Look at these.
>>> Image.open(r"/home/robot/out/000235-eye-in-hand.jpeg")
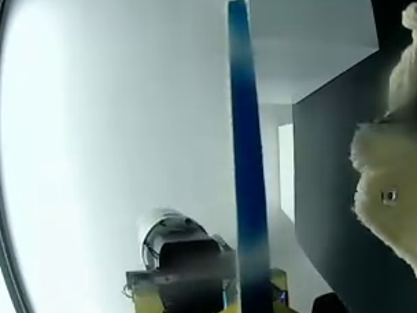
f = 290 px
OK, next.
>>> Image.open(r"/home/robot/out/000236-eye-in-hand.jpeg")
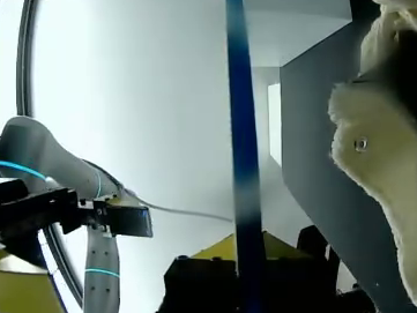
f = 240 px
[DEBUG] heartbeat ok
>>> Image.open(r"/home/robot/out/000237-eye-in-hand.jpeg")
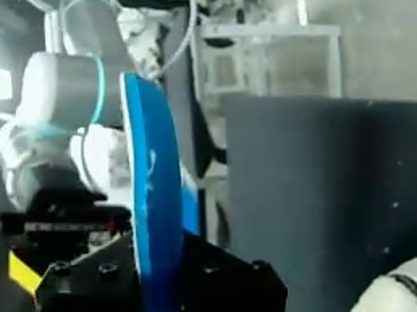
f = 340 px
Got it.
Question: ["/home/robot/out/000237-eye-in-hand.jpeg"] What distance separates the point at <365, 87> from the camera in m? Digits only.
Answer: 1.29

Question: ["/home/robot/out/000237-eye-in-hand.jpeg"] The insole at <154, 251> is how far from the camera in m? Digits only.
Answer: 0.09

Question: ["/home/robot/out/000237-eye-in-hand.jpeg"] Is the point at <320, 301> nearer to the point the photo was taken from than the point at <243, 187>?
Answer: Yep

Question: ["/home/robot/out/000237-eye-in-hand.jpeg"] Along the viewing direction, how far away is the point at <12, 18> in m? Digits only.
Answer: 3.93

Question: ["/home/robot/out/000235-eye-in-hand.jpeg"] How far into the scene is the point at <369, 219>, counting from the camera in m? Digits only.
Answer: 0.12

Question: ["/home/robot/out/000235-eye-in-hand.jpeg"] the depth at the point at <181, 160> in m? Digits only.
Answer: 1.51

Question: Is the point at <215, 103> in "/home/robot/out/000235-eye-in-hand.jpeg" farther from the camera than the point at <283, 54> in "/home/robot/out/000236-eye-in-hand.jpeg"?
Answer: Yep

